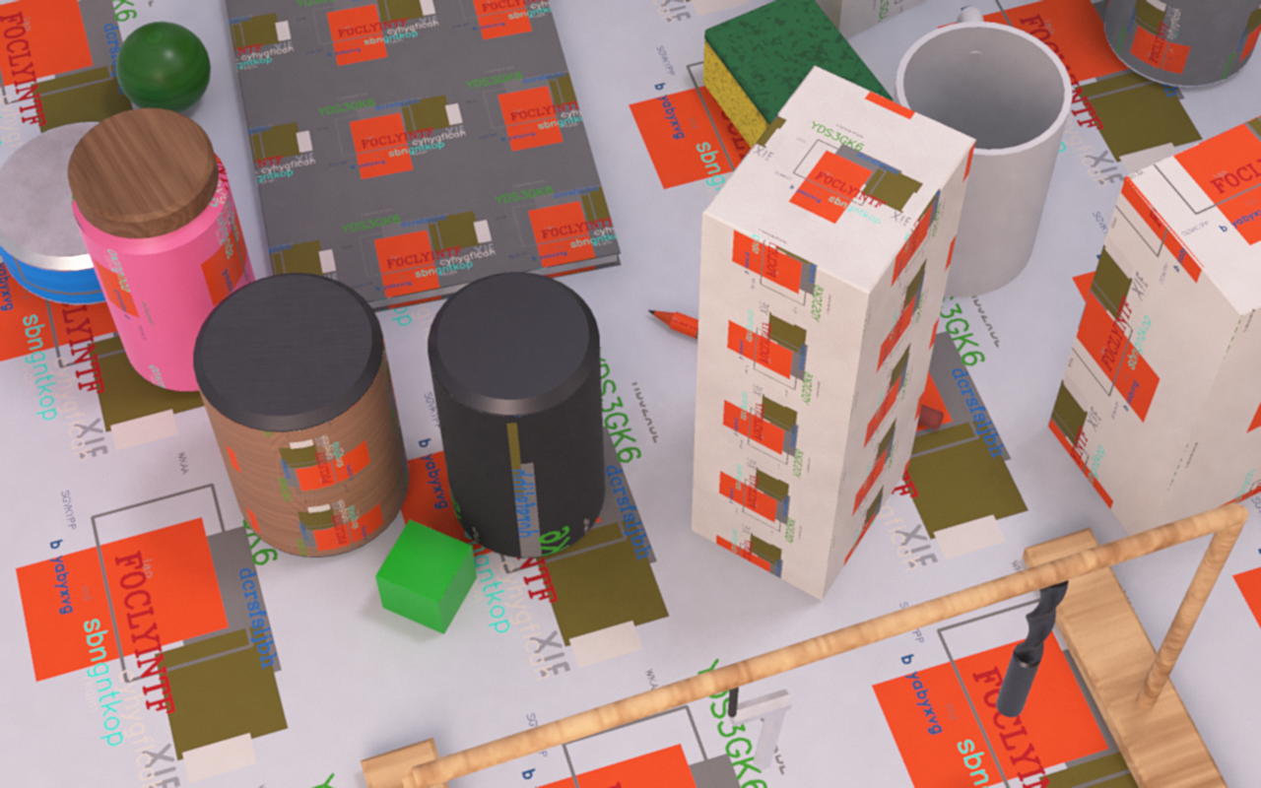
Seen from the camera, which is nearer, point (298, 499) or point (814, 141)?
point (814, 141)

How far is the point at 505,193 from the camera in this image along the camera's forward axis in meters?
0.971

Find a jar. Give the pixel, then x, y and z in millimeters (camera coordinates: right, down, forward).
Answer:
[158, 234], at (-188, -63, 828)

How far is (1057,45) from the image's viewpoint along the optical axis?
103.0 centimetres

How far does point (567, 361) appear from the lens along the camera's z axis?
78.5cm

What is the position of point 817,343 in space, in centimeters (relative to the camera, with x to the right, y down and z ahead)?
(6.5, -1.8, 71.9)

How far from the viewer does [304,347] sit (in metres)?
0.804

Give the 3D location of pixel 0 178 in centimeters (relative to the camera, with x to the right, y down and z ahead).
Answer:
(-28.7, -9.8, 94.6)

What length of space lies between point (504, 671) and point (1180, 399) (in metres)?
0.290

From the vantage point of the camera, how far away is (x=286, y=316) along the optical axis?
81.2cm

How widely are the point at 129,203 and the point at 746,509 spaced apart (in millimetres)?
274

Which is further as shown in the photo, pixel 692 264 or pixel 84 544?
pixel 692 264

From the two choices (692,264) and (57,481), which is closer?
(57,481)

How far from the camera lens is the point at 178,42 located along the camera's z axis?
0.980 meters

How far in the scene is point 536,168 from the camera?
979 mm

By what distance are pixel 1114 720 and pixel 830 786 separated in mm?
116

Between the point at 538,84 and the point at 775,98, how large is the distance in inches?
4.75

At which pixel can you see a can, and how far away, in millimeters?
(303,413), 788 millimeters

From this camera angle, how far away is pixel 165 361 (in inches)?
35.38
